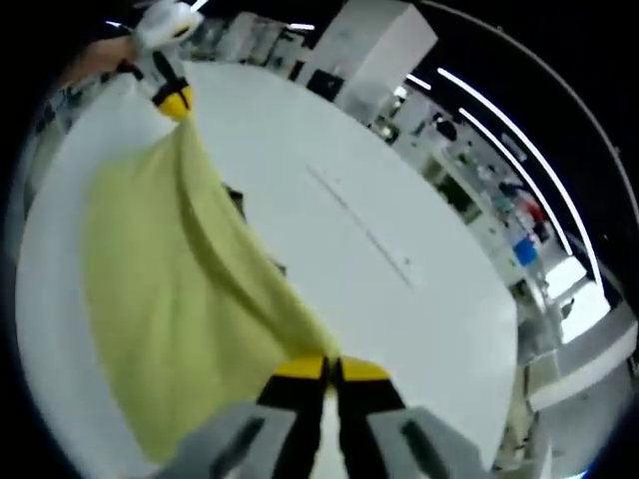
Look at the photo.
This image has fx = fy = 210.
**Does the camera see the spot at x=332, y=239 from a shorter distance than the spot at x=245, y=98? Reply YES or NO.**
YES

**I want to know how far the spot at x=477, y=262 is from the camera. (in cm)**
57 cm

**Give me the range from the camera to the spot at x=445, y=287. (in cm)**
37 cm

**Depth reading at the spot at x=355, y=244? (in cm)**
30 cm

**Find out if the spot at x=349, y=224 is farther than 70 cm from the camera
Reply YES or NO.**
NO

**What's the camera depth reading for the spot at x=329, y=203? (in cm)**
33 cm

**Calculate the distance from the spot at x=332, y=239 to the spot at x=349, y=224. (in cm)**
6 cm

